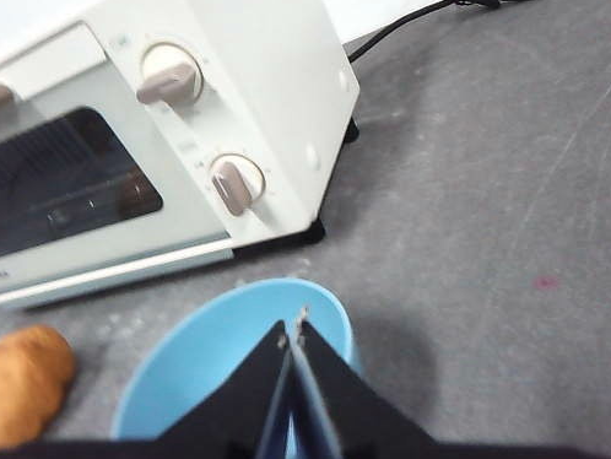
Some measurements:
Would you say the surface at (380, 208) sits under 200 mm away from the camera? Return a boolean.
False
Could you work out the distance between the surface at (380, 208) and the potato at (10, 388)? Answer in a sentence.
The actual distance between the surface at (380, 208) and the potato at (10, 388) is close to 277 mm.
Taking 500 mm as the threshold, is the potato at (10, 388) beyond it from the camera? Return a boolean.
False
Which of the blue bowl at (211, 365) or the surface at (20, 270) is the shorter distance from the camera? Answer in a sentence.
Checking the blue bowl at (211, 365) against the surface at (20, 270), the one with less depth is the blue bowl at (211, 365).
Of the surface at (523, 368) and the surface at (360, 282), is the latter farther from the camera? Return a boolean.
True
